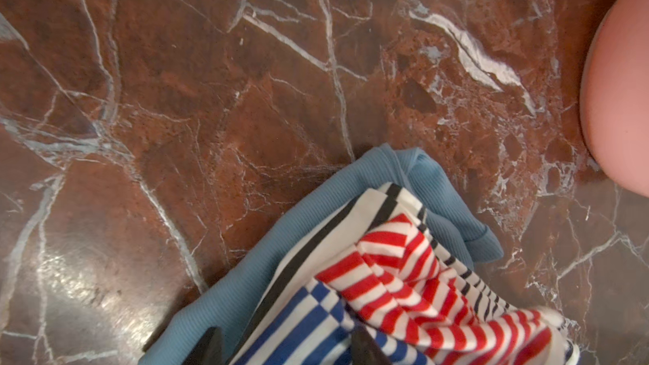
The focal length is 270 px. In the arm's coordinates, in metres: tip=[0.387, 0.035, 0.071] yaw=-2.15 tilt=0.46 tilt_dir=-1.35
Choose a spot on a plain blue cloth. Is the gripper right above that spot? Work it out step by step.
Plain blue cloth: pixel (223, 309)
Spot straight below the gripper: (285, 341)
Error right in the picture ≈ -0.016 m
Error up in the picture ≈ -0.010 m (measured in the arm's xy plane; from this camera angle, the point appears above the landing spot)
Picture right, in the arm's axes = (cos(yaw), sin(yaw)) = (cos(-2.15), sin(-2.15)) = (-0.547, -0.837)
Picture up, in the arm's axes = (-sin(yaw), cos(yaw)) = (0.837, -0.547)
Move = error right × picture right + error up × picture up = -0.016 × (-0.547, -0.837) + (-0.010) × (0.837, -0.547) = (0.000, 0.019) m
Goal = tip + move = (0.387, 0.035) + (0.000, 0.019) = (0.387, 0.054) m
Distance to move = √(0.000² + 0.019²) = 0.019 m
Lined up (within 0.02 m)? 0.019 < 0.02, so yes
